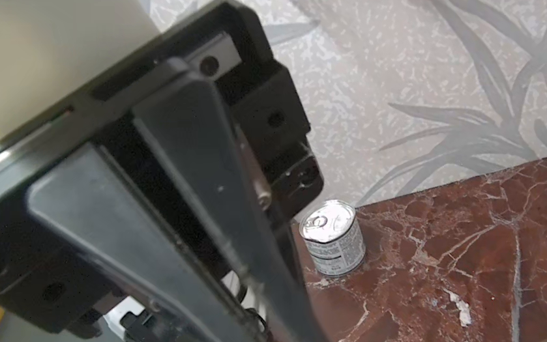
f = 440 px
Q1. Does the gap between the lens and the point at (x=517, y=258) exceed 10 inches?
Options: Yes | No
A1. Yes

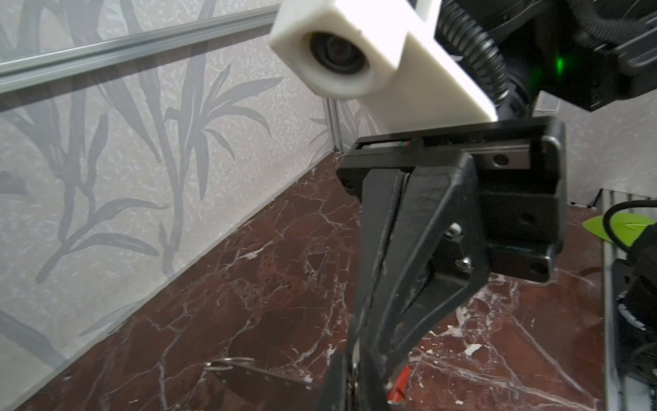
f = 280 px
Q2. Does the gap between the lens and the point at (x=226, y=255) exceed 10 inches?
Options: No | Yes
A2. Yes

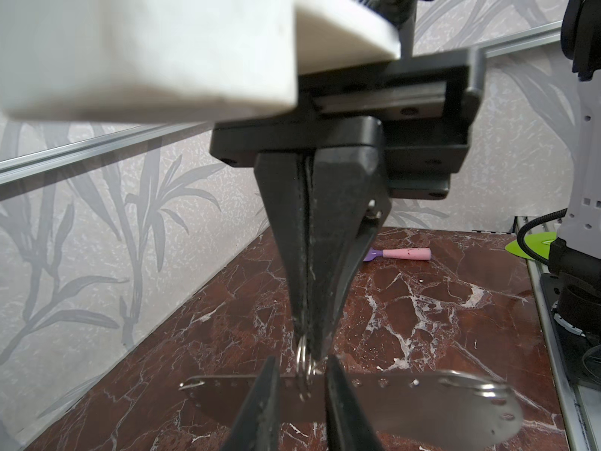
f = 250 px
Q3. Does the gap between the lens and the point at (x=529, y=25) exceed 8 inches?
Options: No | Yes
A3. Yes

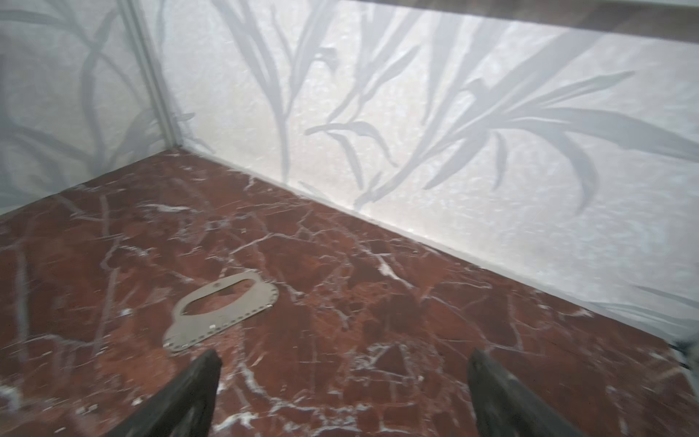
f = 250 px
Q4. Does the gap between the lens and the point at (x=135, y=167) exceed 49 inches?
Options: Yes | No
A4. No

